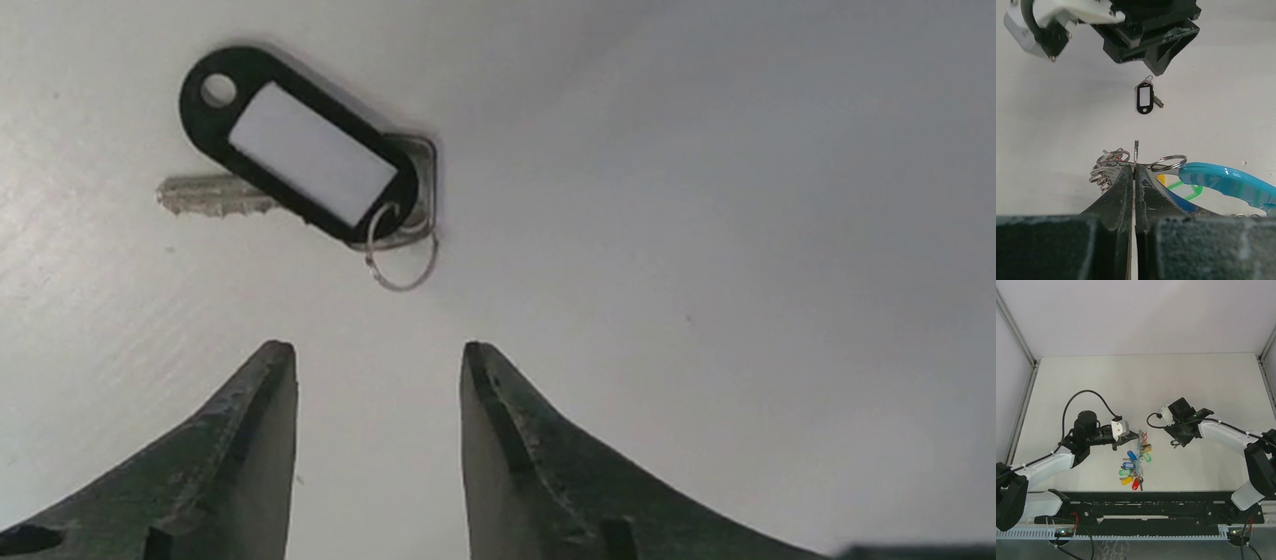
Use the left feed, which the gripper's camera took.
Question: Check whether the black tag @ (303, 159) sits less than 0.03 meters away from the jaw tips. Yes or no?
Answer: No.

